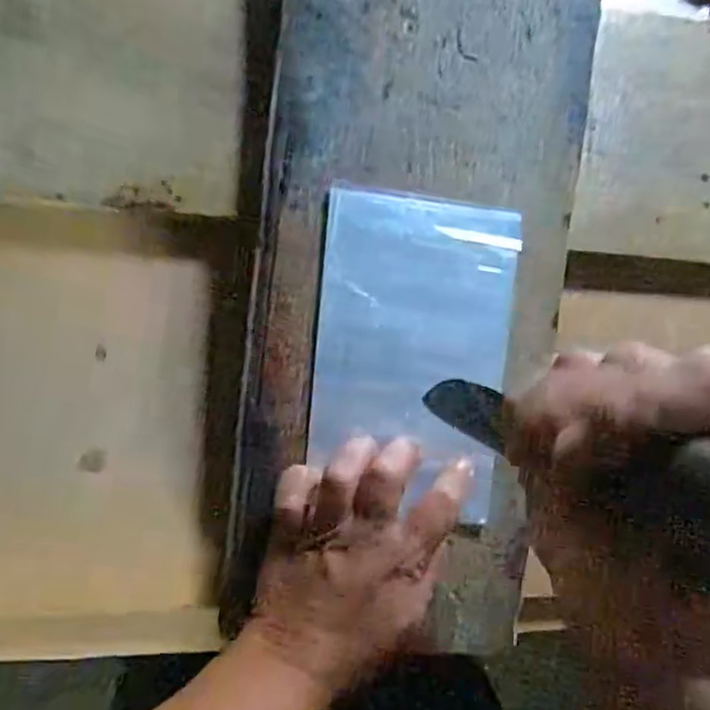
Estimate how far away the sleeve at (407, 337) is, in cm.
38.0
